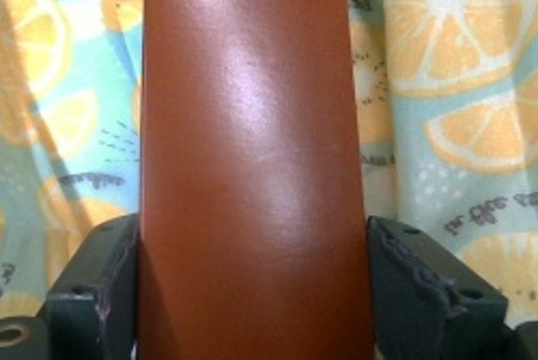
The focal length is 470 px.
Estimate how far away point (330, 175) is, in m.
0.10
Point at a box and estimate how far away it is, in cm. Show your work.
Position in the image: (250, 134)
Edges: (140, 230), (364, 230)
Size in the image = 364 − 140 = 224 px
True size ≈ 4.4 cm
Depth = focal length × true size ÷ size in the image = 470 × 4.4 ÷ 224 = 9.2 cm
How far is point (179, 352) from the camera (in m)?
0.09
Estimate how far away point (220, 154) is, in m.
0.10
